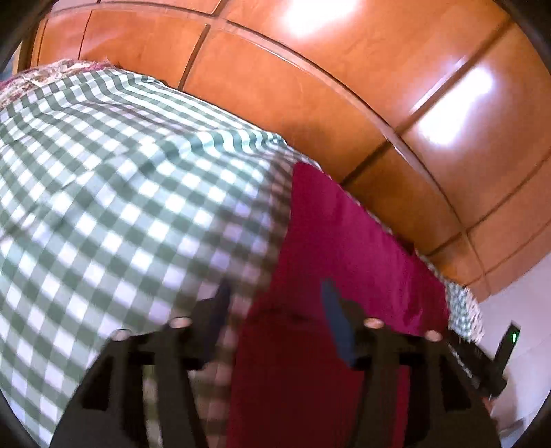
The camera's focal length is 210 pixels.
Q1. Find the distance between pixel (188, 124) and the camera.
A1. Roughly 9.4 inches.

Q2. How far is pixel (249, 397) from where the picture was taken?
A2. Roughly 4.2 inches.

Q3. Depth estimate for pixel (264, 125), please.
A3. Roughly 14.6 inches.

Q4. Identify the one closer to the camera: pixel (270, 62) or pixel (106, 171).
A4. Pixel (106, 171).

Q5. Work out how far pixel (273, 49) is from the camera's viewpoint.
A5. Roughly 10.4 inches.

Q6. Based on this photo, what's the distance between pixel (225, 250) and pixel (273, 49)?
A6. Roughly 13.3 inches.

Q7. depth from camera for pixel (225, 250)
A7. Roughly 6.8 inches.

